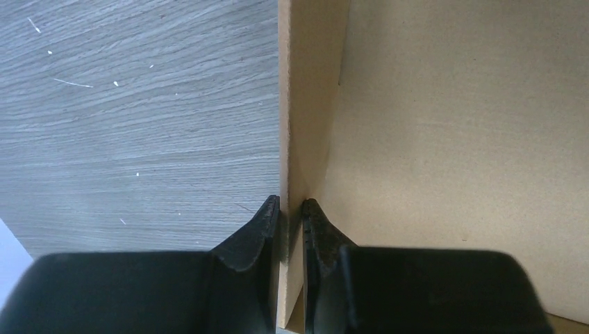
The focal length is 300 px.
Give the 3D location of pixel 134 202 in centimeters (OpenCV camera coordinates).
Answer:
(-13.9, 2.9, 26.0)

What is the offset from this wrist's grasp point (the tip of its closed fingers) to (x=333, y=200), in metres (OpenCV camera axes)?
(0.026, 0.002, 0.036)

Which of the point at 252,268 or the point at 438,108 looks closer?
the point at 252,268

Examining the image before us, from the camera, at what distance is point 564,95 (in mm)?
123

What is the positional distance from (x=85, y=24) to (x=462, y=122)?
8.94 inches

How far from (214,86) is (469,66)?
0.132 metres

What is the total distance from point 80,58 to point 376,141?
203 mm

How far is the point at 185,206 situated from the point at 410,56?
19.3 centimetres

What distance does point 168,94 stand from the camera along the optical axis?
0.631 feet

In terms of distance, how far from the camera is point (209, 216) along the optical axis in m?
0.236

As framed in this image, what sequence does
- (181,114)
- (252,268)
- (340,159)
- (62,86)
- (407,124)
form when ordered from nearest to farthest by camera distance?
(252,268) < (407,124) < (340,159) < (181,114) < (62,86)

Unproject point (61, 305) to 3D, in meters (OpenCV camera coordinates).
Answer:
(-0.024, 0.014, 0.030)

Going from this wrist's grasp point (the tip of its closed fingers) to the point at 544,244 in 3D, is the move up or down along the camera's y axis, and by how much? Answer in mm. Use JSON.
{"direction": "down", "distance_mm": 22}

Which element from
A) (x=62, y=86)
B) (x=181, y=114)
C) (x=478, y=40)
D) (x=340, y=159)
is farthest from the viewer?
(x=62, y=86)

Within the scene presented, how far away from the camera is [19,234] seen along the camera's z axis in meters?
0.370

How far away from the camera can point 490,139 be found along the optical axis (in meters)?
0.140

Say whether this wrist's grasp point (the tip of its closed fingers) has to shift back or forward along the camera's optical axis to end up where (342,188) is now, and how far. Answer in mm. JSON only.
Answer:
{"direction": "forward", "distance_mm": 30}

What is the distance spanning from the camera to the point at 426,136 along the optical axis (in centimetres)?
14.9

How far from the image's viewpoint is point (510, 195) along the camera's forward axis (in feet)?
0.489

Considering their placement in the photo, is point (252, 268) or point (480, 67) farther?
point (480, 67)

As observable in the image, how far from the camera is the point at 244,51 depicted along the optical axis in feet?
0.529

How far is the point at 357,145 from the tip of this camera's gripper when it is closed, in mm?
50

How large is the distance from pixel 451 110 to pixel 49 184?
352 mm

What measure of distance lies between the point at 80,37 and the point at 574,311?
34.2cm

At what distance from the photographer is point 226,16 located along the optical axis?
0.156 metres

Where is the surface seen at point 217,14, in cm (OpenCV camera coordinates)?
(-4.1, -8.1, 15.7)

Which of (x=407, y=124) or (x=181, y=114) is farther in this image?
(x=181, y=114)
